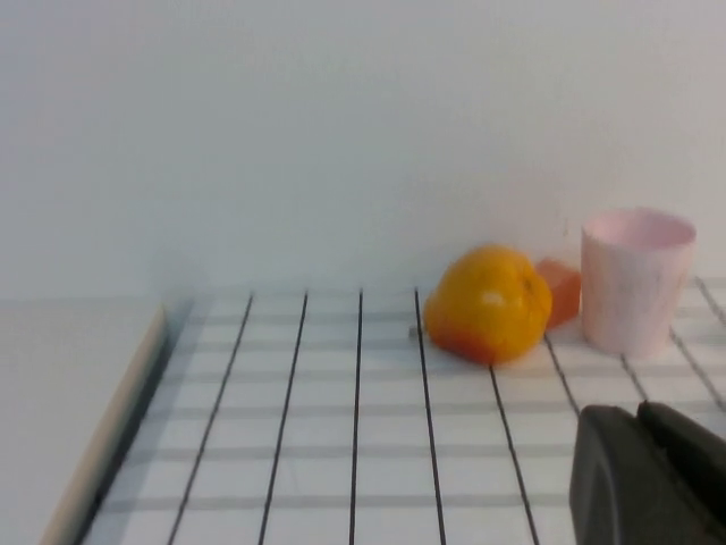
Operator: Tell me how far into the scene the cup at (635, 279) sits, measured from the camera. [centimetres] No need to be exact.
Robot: 48 centimetres
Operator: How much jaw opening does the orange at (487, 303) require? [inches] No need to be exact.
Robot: 3 inches
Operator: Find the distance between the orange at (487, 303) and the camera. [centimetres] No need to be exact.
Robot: 48 centimetres
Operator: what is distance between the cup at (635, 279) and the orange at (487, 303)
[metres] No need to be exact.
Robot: 0.11 metres
